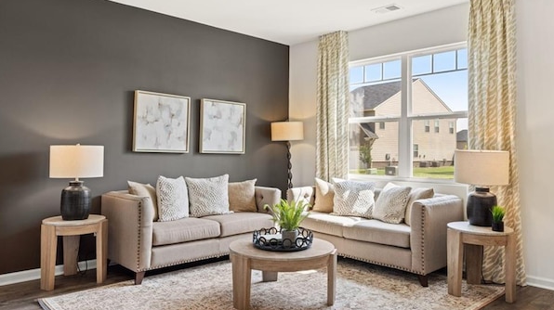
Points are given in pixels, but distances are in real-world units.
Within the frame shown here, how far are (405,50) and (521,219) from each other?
2260 mm

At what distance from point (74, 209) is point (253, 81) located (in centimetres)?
298

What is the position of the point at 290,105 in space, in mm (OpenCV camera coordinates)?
(205, -751, 6307)

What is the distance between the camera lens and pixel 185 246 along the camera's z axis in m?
4.10

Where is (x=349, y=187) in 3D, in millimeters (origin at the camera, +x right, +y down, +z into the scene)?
(849, 384, 4844)

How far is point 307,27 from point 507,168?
2.96 metres

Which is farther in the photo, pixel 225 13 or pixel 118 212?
pixel 225 13

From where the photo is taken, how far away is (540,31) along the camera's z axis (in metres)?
3.83

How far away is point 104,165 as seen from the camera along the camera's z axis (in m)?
4.45

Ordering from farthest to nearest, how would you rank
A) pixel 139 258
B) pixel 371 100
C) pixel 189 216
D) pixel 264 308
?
pixel 371 100 > pixel 189 216 > pixel 139 258 > pixel 264 308

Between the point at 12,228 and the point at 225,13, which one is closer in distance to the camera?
the point at 12,228

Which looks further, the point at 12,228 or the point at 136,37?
the point at 136,37

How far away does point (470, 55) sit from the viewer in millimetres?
4236

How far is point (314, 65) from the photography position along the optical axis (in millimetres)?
5967

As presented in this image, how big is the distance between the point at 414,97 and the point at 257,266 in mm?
3007

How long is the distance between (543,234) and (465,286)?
0.86 meters

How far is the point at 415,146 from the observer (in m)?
4.95

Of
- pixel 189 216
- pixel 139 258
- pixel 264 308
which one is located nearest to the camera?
pixel 264 308

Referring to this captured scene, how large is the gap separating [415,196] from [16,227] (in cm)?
388

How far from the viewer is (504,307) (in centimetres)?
328

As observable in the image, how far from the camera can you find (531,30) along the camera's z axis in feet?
12.8

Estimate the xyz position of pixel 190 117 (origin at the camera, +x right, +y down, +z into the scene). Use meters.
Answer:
(-1.06, -0.46, 5.12)

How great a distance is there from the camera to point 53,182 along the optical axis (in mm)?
4108
